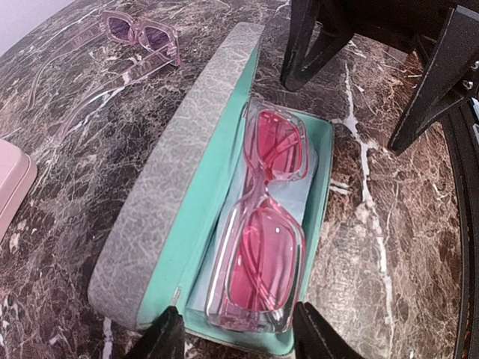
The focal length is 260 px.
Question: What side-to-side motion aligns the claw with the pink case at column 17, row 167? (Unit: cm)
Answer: 16.7cm left

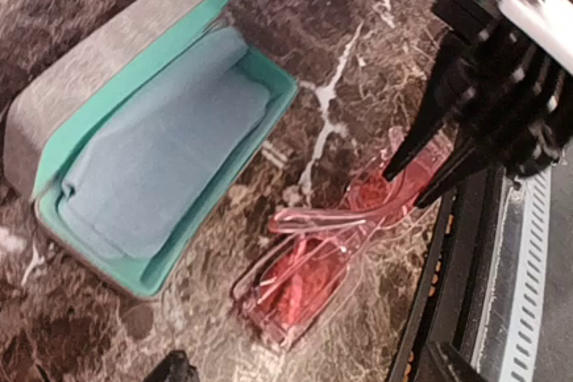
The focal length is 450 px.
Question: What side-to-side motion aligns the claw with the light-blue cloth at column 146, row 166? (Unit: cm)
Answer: 7.8cm left

